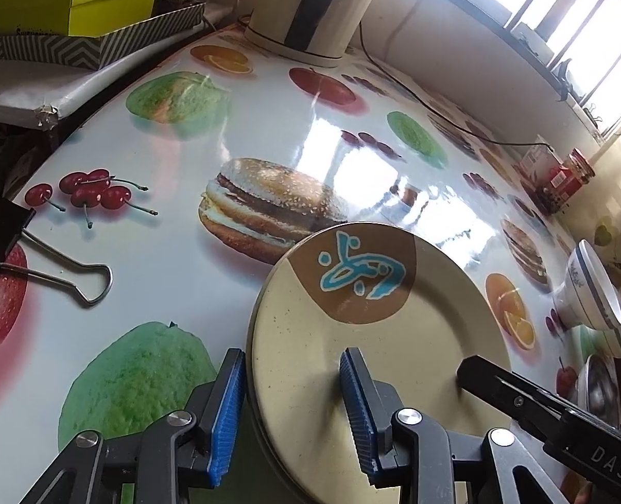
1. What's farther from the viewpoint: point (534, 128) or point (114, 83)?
point (534, 128)
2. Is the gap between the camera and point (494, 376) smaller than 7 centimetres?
no
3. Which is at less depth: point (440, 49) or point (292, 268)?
point (292, 268)
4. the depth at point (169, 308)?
13.1 centimetres
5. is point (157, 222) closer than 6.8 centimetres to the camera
no
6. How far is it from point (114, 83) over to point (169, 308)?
26.3 centimetres
